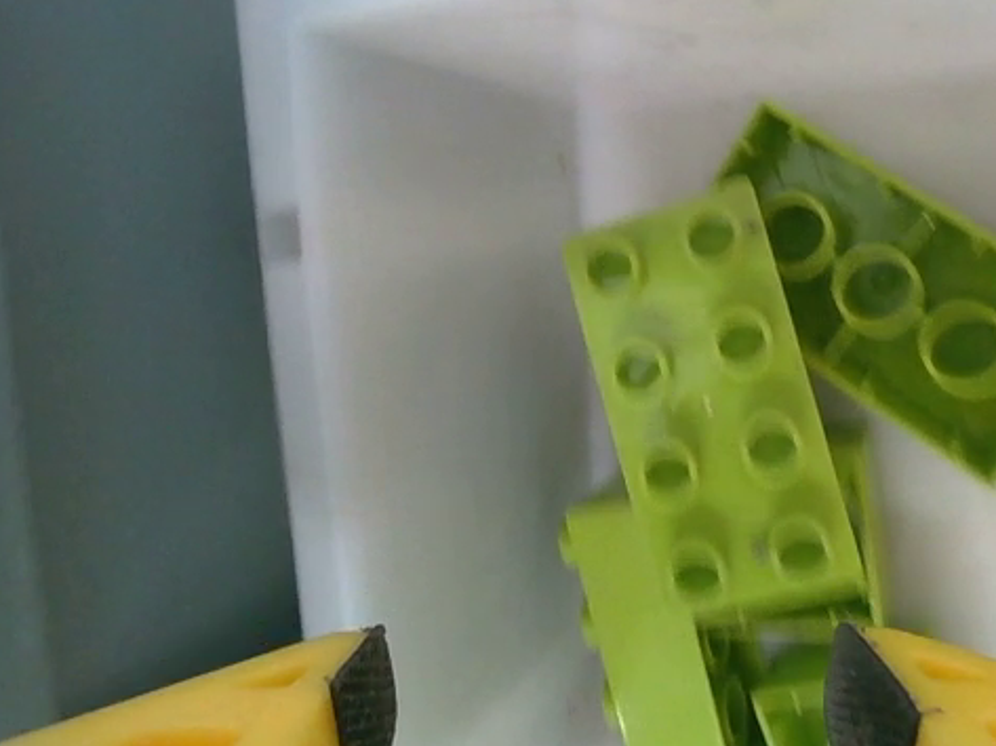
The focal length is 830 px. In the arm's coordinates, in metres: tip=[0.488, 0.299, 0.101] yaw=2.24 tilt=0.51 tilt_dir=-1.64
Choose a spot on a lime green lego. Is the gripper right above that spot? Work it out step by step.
Lime green lego: pixel (944, 327)
Where the gripper would land: (700, 558)
Gap right in the picture ≈ 0.034 m
Gap up in the picture ≈ 0.035 m
Picture right, in the arm's axes = (cos(yaw), sin(yaw)) = (cos(2.24), sin(2.24)) = (-0.620, 0.784)
Picture up, in the arm's axes = (-sin(yaw), cos(yaw)) = (-0.784, -0.620)
Move = gap right × picture right + gap up × picture up = 0.034 × (-0.620, 0.784) + 0.035 × (-0.784, -0.620) = (-0.049, 0.005) m
Goal = tip + move = (0.488, 0.299) + (-0.049, 0.005) = (0.439, 0.304) m
Length of the move = √((-0.049)² + 0.005²) = 0.049 m
Lined up (within 0.02 m)? 0.049 ≥ 0.02, so no
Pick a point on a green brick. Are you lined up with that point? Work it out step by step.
Green brick: pixel (681, 683)
Where the gripper would land: (700, 558)
Gap right in the picture ≈ -0.006 m
Gap up in the picture ≈ -0.027 m
Picture right, in the arm's axes = (cos(yaw), sin(yaw)) = (cos(2.24), sin(2.24)) = (-0.620, 0.784)
Picture up, in the arm's axes = (-sin(yaw), cos(yaw)) = (-0.784, -0.620)
Move = gap right × picture right + gap up × picture up = -0.006 × (-0.620, 0.784) + (-0.027) × (-0.784, -0.620) = (0.025, 0.012) m
Goal = tip + move = (0.488, 0.299) + (0.025, 0.012) = (0.513, 0.311) m
Length of the move = √(0.025² + 0.012²) = 0.028 m
Lined up (within 0.02 m)? 0.028 ≥ 0.02, so no
